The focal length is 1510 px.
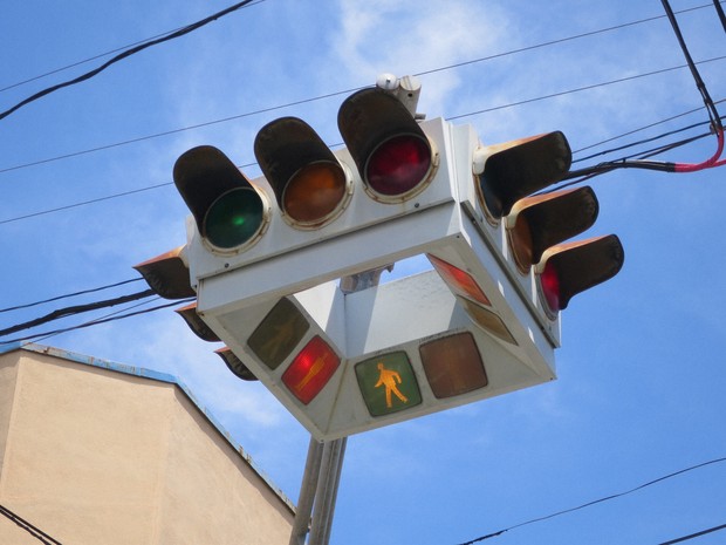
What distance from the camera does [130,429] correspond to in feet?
40.0

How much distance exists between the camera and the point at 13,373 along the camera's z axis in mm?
11906

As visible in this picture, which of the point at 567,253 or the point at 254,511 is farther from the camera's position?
the point at 254,511

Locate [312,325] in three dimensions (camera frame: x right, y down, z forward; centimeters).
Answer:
(-22, 23, 647)

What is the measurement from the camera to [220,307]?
5.79 metres

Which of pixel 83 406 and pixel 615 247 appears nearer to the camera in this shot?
pixel 615 247

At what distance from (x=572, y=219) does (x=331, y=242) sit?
91cm

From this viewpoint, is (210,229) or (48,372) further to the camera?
(48,372)

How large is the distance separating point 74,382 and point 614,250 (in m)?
7.10

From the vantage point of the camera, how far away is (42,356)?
39.5ft

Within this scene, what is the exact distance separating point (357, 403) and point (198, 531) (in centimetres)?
615

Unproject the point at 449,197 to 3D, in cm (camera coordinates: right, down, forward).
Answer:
(31, -27, 541)

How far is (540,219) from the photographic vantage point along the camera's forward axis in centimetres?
578

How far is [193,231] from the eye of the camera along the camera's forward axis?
19.7 ft

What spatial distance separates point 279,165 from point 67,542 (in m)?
6.54

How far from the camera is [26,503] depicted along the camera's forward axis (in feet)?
37.3

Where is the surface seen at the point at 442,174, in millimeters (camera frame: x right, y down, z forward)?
(287, -357, 5484)

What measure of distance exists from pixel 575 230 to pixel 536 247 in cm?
21

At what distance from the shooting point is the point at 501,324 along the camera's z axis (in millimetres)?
6004

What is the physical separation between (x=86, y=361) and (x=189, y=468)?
1.22 meters

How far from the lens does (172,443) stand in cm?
1233
